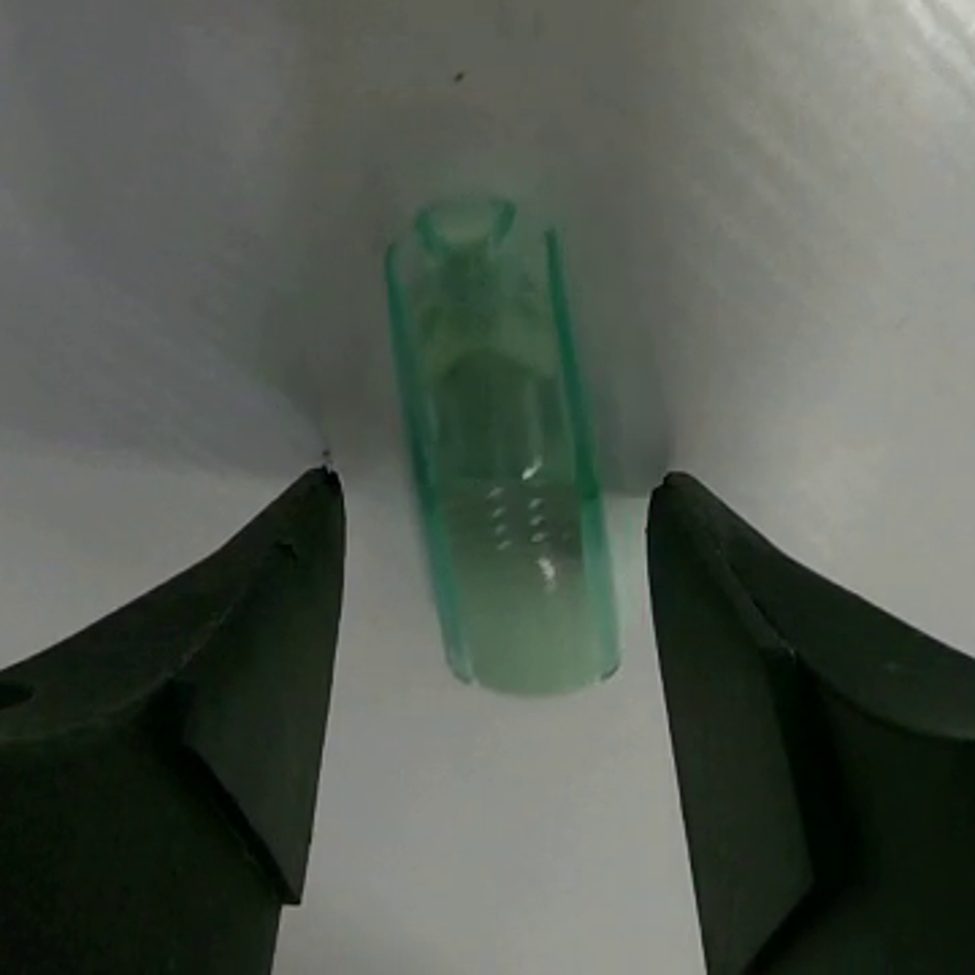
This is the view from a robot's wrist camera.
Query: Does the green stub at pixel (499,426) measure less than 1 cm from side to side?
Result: no
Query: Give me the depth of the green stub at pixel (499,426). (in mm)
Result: 140
